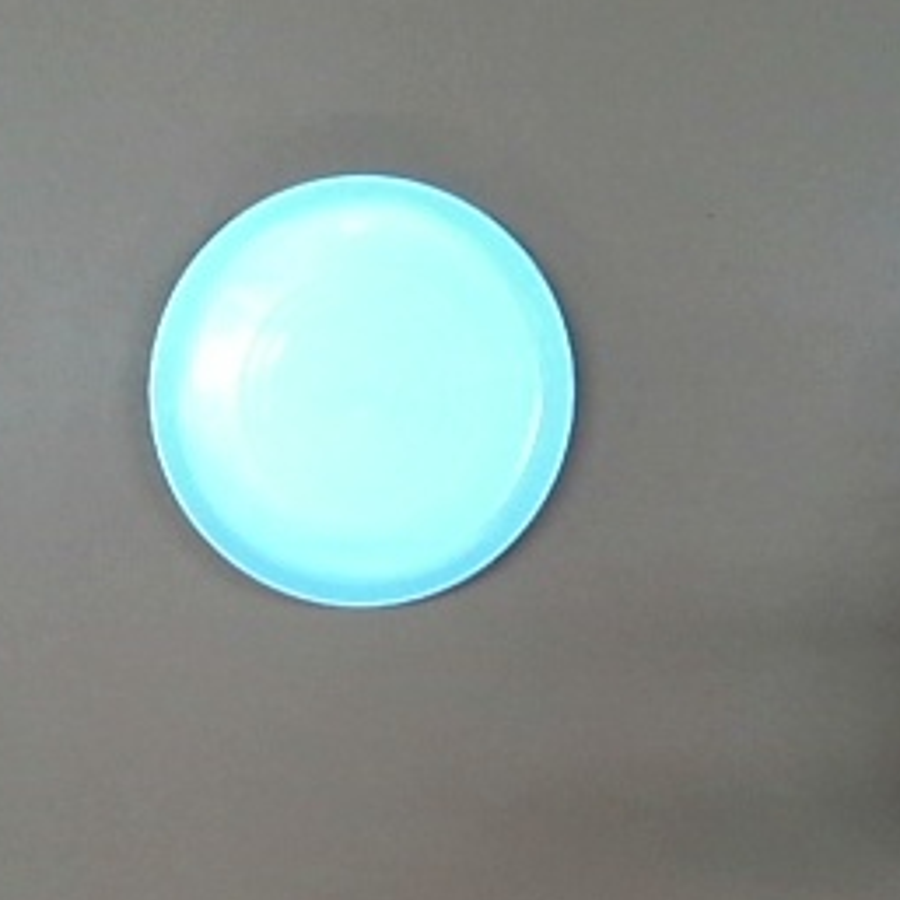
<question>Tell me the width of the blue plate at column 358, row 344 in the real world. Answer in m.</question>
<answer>Close to 0.185 m.</answer>
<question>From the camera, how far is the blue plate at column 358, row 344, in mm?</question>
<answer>Somewhere near 599 mm.</answer>
